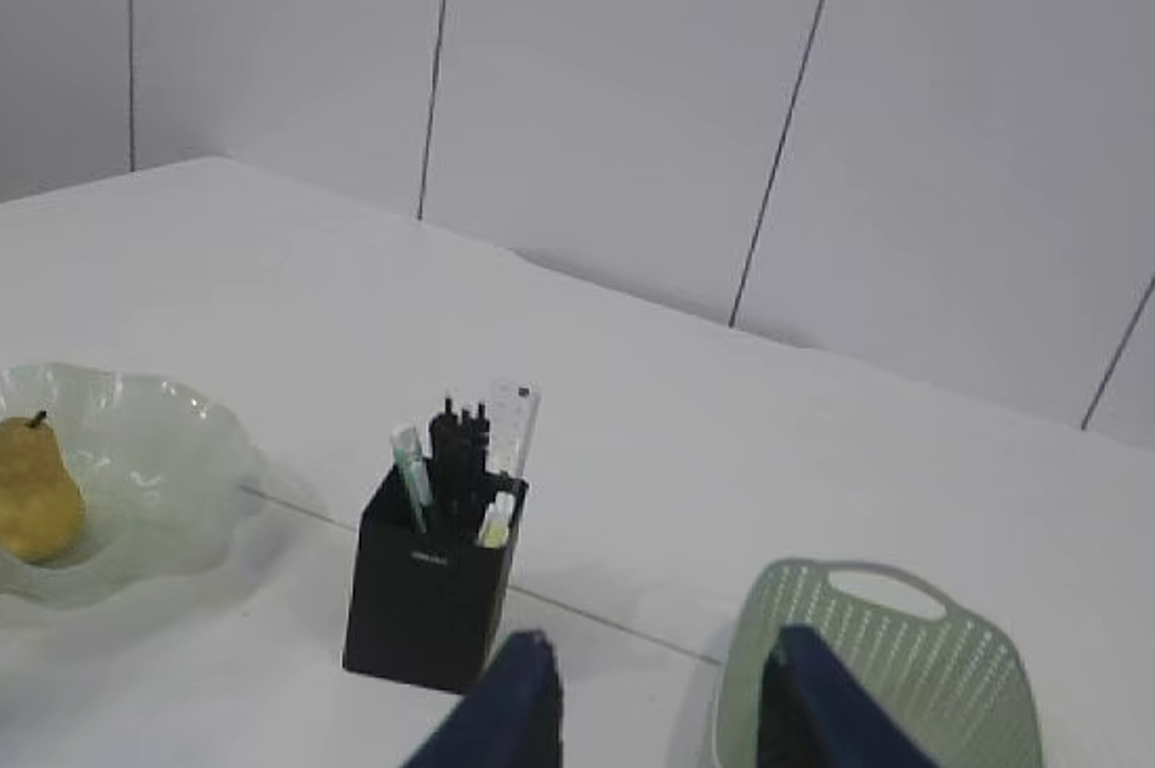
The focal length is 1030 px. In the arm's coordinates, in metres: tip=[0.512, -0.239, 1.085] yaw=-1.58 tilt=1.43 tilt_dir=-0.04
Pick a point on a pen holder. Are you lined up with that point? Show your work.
Pen holder: pixel (427, 592)
Where the gripper would land if lowered vertically: below the picture
Error right in the picture ~ -0.046 m
Error up in the picture ~ 0.326 m
Picture right, in the arm's axes = (cos(yaw), sin(yaw)) = (cos(-1.58), sin(-1.58)) = (-0.009, -1.000)
Picture up, in the arm's axes = (-sin(yaw), cos(yaw)) = (1.000, -0.009)
Move = error right * picture right + error up * picture up = -0.046 * (-0.009, -1.000) + 0.326 * (1.000, -0.009) = (0.326, 0.043) m
New position = tip + move = (0.512, -0.239) + (0.326, 0.043) = (0.838, -0.196) m
Length of the move = sqrt(0.326**2 + 0.043**2) = 0.329 m
Lined up (within 0.02 m)? 0.329 >= 0.02, so no
